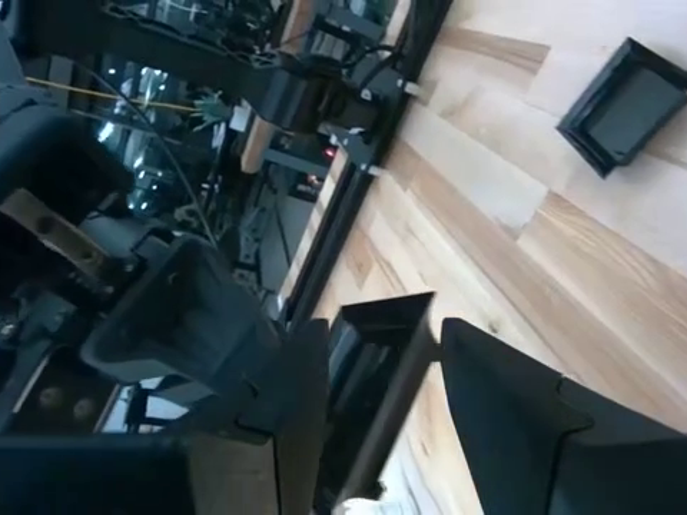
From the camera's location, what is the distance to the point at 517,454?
0.069 m

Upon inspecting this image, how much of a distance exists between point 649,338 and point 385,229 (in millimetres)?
336

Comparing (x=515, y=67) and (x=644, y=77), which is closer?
(x=644, y=77)

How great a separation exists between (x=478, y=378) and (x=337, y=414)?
0.056 metres

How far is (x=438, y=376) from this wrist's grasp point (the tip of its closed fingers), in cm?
29.2

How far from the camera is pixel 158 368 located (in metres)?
0.177

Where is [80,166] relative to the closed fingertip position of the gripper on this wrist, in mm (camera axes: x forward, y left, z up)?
(43, 97, 50)

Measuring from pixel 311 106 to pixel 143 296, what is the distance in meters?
0.429

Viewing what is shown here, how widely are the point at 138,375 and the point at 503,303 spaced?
24.8 centimetres

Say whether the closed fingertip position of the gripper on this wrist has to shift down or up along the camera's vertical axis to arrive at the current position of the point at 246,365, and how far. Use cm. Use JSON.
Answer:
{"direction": "down", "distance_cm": 2.1}

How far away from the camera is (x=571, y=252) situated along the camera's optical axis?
0.288m

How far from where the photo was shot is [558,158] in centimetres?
31.5

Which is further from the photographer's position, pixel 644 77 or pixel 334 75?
pixel 334 75

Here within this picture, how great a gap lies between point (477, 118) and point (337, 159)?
371mm

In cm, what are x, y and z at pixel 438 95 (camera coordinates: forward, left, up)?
(49.8, -10.2, 17.4)

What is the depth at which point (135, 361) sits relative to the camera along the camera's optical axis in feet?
0.564

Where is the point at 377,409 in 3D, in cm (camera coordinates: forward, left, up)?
(11.9, -0.9, -3.9)

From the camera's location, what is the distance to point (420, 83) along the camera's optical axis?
546 mm

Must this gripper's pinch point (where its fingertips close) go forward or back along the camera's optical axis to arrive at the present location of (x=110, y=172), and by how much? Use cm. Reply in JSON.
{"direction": "forward", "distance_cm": 5.1}

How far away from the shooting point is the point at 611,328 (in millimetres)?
250

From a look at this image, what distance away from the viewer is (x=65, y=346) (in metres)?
0.180

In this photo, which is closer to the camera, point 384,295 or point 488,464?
point 488,464

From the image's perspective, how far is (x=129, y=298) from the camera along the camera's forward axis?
17.4 centimetres

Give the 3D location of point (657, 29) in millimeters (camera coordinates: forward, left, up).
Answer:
(267, -183, 133)

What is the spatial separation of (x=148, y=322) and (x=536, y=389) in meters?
0.149

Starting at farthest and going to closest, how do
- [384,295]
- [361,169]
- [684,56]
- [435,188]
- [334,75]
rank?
[361,169] > [334,75] > [384,295] > [435,188] > [684,56]

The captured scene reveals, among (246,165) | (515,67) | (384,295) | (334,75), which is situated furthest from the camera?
(246,165)
